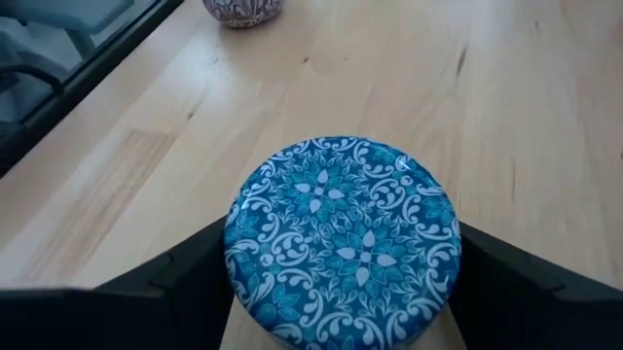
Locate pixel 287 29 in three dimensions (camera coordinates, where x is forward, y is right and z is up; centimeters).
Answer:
(21.8, -1.6, 9.9)

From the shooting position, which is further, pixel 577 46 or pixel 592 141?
pixel 577 46

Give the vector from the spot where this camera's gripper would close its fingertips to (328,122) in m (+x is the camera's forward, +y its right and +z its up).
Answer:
(0.049, -0.002, 0.044)

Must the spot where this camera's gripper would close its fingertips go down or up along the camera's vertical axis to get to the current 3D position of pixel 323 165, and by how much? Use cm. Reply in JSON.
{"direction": "up", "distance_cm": 2.1}

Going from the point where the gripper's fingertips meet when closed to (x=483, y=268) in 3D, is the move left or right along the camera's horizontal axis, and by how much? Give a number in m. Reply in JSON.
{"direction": "right", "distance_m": 0.031}

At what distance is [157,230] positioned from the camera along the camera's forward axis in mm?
136

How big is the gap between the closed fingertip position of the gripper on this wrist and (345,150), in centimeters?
2.9

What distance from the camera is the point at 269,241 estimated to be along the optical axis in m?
0.081

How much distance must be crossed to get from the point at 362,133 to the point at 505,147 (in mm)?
61

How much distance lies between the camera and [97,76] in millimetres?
225

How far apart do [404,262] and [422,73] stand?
0.409ft

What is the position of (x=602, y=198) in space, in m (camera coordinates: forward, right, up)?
(0.112, 0.104, -0.009)

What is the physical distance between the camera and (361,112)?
0.158 meters

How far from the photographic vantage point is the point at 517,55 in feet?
0.536

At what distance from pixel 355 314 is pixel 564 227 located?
0.087m

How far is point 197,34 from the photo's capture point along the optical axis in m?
0.236

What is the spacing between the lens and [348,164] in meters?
0.091

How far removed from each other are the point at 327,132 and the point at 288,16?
0.123 meters

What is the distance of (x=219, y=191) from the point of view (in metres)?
0.144

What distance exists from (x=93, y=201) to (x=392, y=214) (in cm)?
14.5

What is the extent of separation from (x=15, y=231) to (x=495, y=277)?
7.87 inches

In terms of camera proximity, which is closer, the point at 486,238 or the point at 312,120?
the point at 486,238

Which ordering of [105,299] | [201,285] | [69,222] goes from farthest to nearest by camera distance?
[69,222] > [201,285] > [105,299]

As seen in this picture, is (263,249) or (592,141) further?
(592,141)

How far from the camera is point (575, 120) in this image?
13.4 centimetres

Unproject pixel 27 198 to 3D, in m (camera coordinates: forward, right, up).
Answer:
(0.162, -0.146, -0.013)

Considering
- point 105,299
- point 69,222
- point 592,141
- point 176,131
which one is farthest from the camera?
point 176,131
